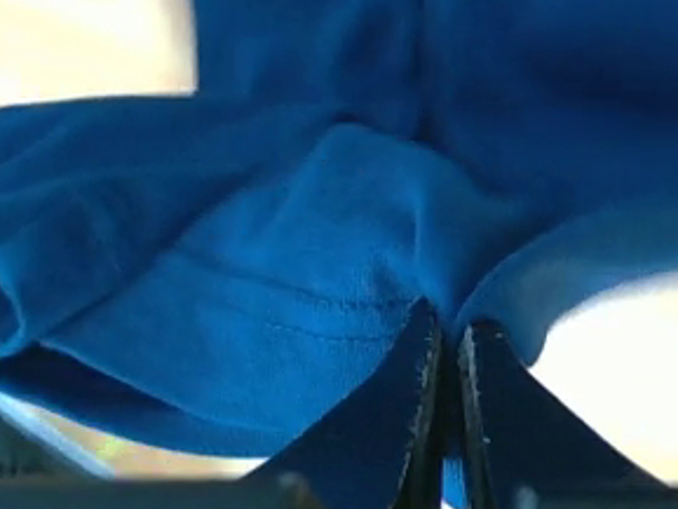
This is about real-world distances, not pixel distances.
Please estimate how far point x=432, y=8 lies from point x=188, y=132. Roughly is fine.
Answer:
0.08 m
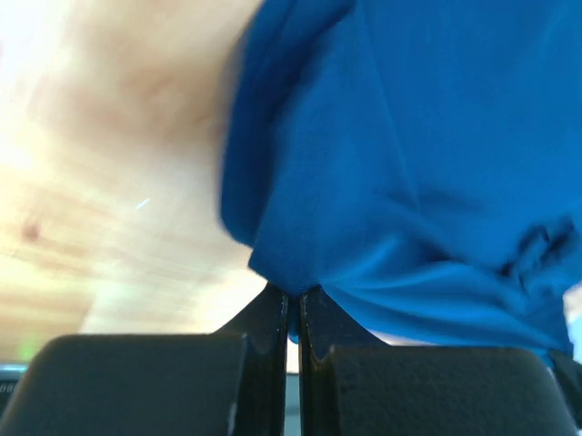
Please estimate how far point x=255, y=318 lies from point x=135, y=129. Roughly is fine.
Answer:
0.09 m
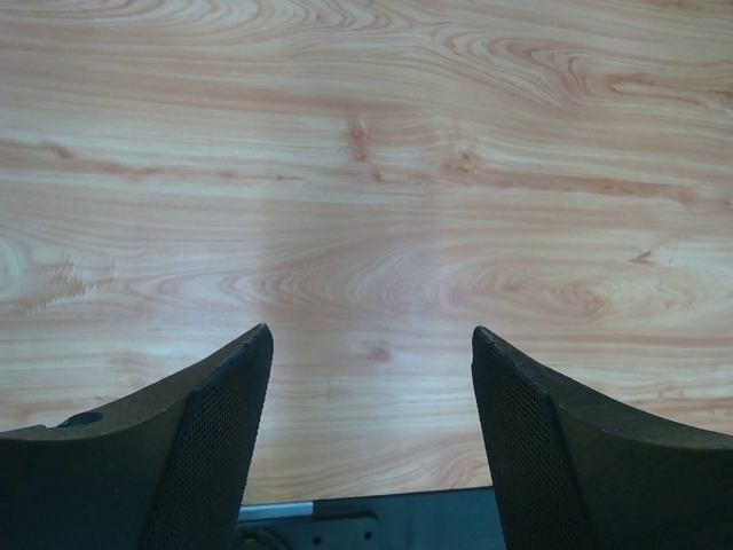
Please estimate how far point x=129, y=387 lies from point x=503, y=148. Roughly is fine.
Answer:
0.35 m
